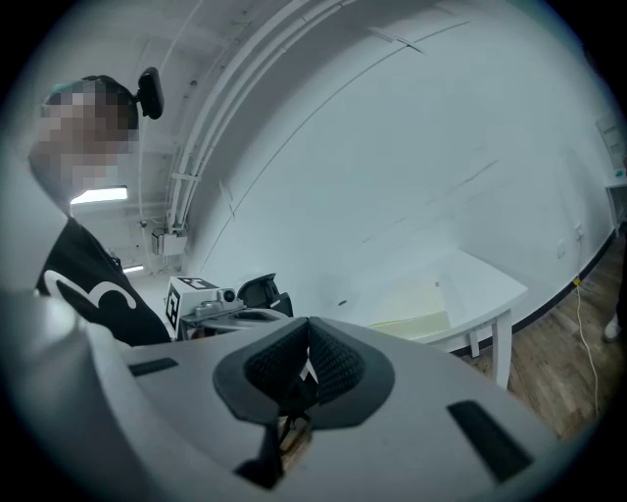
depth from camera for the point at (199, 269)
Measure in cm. 279
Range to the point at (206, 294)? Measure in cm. 17
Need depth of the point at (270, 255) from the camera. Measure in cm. 142
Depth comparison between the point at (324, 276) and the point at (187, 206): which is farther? point at (187, 206)
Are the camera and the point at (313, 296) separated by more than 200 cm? no
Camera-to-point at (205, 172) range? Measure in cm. 205
